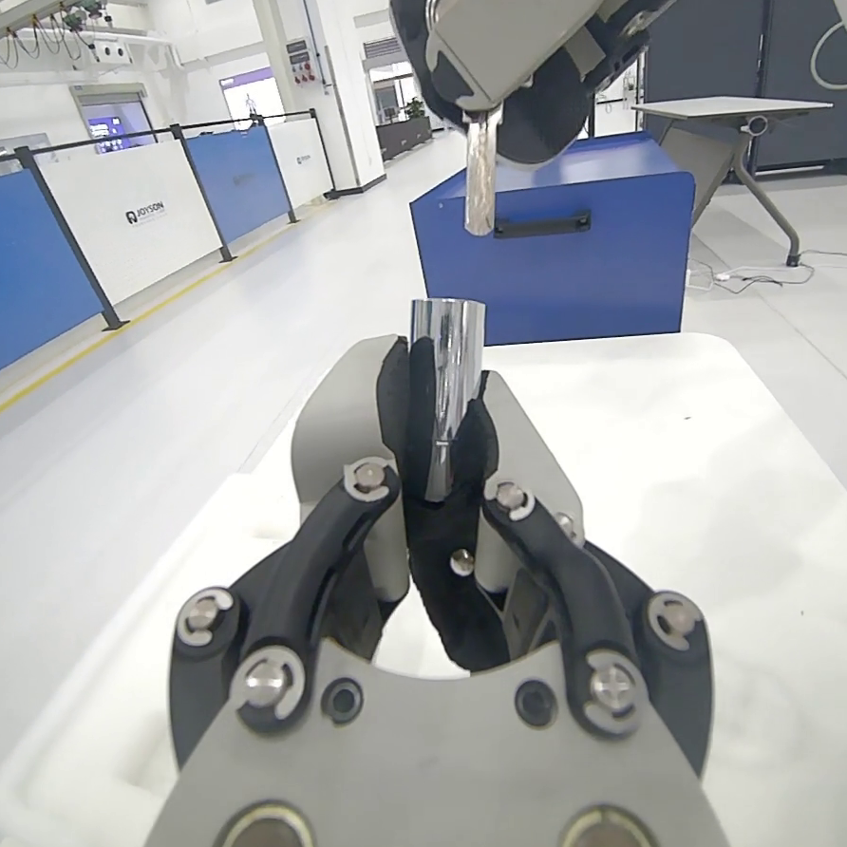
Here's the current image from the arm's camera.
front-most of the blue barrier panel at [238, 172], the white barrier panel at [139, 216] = The white barrier panel.
